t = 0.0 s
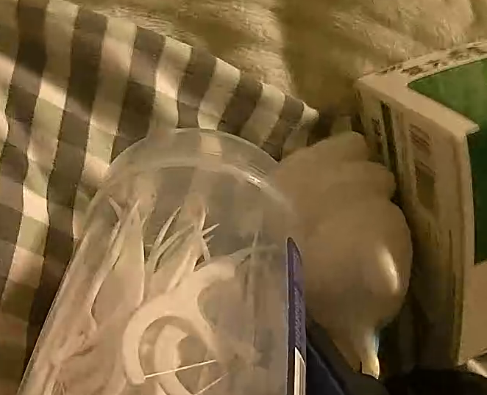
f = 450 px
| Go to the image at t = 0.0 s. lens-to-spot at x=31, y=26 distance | 0.116 m |
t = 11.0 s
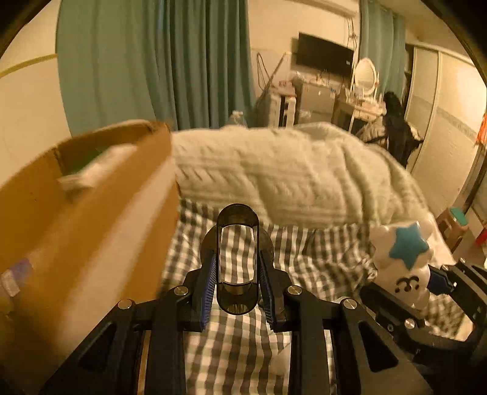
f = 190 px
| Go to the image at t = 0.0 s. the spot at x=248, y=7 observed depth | 0.139 m |
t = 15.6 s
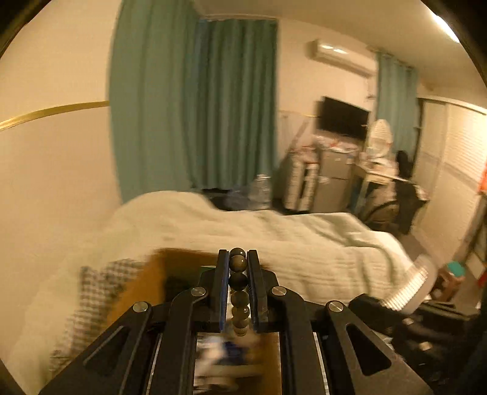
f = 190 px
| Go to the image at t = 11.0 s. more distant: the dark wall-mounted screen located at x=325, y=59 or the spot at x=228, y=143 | the dark wall-mounted screen located at x=325, y=59 |
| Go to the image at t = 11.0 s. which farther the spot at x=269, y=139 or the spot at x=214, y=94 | the spot at x=214, y=94 |
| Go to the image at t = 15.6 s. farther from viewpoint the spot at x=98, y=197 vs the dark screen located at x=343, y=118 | the dark screen located at x=343, y=118 |
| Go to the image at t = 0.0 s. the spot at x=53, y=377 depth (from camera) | 0.070 m |
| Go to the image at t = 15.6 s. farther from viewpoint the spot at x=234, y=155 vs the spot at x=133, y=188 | the spot at x=234, y=155 |
